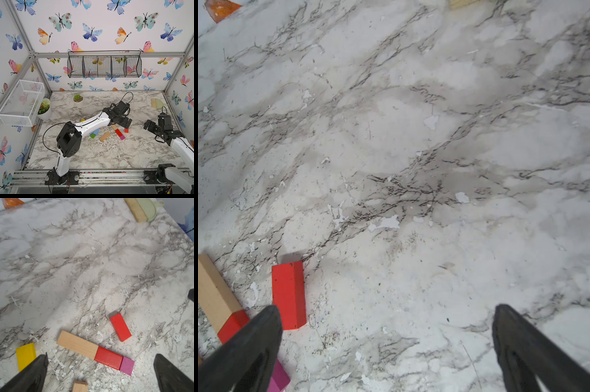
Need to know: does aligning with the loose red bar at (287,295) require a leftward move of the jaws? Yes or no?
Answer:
yes
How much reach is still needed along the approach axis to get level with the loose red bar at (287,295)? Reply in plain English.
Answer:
It's 9.4 cm.
